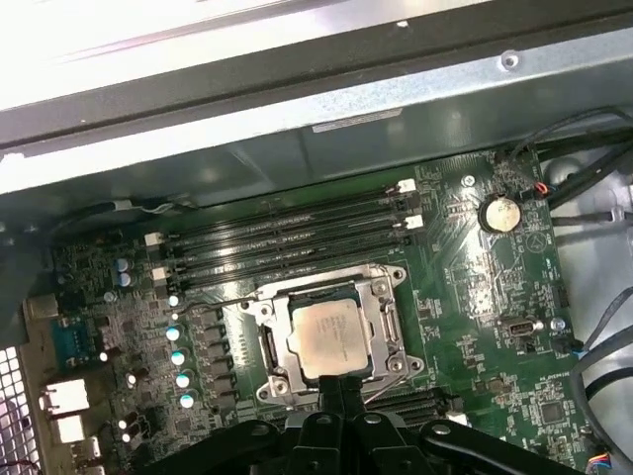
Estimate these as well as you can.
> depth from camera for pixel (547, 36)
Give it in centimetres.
8.6 centimetres
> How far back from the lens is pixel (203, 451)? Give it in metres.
0.097 metres
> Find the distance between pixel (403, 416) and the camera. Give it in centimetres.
23.1 centimetres
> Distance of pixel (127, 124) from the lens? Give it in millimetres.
89 millimetres
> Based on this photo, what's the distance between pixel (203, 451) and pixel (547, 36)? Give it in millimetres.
126 millimetres
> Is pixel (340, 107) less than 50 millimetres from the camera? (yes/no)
No
